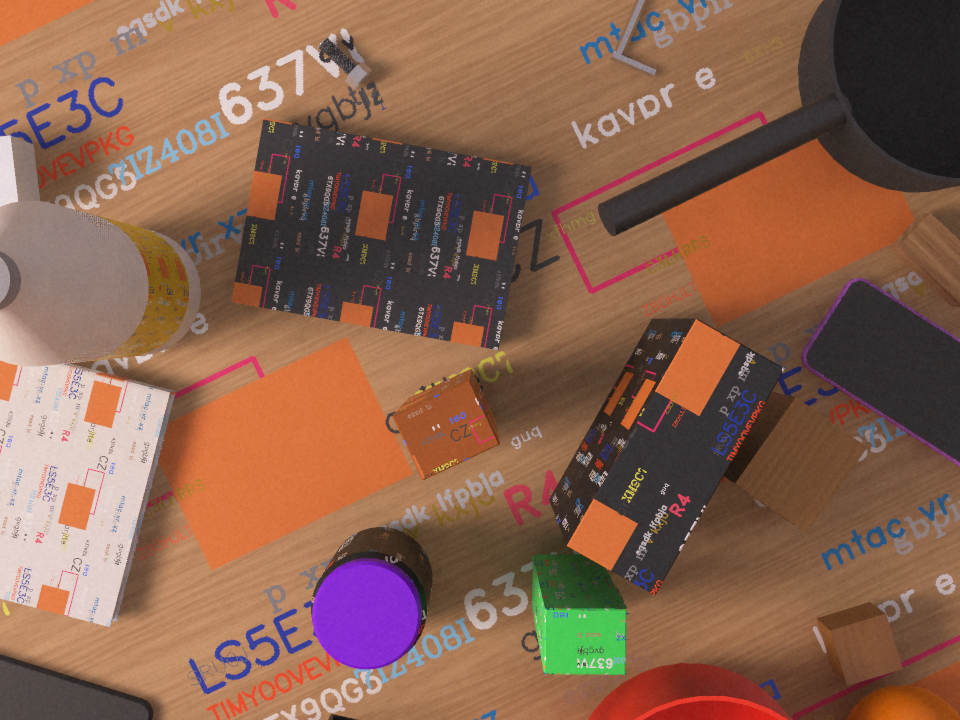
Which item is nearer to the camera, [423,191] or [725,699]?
[725,699]

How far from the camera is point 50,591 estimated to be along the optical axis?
0.96m

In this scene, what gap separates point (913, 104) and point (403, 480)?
438mm

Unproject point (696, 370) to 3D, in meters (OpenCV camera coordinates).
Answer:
(0.119, 0.006, 0.777)

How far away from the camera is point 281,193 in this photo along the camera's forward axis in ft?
3.13

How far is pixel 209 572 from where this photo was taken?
0.98 m

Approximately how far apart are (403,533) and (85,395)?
237mm

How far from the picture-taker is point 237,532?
982 millimetres

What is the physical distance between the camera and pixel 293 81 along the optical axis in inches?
38.33

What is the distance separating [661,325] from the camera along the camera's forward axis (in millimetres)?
906

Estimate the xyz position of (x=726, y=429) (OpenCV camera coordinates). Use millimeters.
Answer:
(136, 38, 778)

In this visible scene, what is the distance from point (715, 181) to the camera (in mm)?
867

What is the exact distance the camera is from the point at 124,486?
96.2 cm

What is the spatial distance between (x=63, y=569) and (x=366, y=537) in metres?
0.21

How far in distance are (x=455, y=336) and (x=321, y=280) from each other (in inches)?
3.88

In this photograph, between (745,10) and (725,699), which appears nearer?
(725,699)
